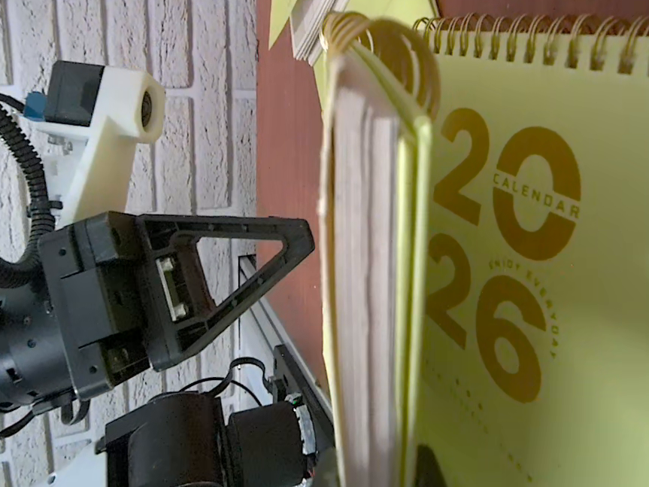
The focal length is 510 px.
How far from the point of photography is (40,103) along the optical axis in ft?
0.961

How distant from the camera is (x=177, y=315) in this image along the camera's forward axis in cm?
26.9

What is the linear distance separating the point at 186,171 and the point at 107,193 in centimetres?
38.2

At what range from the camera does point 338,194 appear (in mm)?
72

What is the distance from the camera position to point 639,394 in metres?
0.124

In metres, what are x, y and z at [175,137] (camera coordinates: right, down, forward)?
(-0.182, -0.127, 0.650)

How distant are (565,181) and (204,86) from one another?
575mm

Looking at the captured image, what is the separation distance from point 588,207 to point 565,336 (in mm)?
37

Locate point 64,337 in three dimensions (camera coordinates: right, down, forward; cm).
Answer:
(-11.6, 3.8, 25.1)

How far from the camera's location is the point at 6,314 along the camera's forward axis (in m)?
0.262

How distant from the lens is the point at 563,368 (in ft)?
0.482

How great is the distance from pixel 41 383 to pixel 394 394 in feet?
0.773

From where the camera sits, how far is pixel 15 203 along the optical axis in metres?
0.619

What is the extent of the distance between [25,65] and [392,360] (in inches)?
25.07

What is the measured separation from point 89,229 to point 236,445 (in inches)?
8.70

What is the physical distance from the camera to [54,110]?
28.9cm

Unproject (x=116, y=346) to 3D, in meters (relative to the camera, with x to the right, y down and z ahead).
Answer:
(-0.096, 0.044, 0.258)

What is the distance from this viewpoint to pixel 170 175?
66.2 cm
